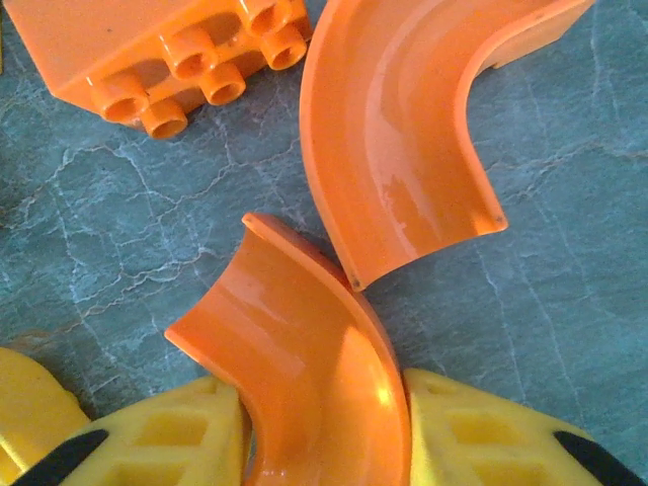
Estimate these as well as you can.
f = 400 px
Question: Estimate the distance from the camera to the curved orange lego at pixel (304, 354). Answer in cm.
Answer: 8.3

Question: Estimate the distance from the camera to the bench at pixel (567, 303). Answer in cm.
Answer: 9.0

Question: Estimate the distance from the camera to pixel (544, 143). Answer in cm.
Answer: 8.9

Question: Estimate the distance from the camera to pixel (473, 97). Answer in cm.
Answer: 9.0

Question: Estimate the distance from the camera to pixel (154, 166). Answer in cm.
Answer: 10.0

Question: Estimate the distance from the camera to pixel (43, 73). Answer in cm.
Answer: 6.9

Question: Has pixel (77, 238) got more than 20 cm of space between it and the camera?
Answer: no

